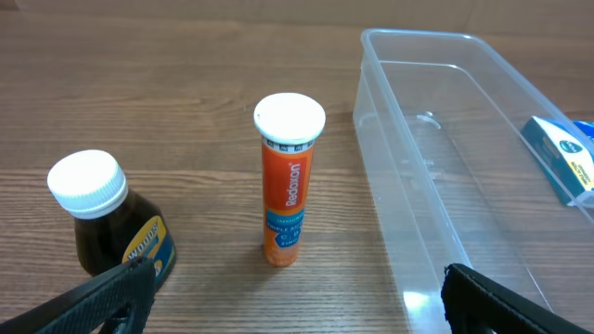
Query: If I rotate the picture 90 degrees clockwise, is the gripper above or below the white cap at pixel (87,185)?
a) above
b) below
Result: b
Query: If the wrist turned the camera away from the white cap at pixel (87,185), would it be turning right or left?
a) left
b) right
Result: b
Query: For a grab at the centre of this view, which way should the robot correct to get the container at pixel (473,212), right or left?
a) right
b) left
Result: a
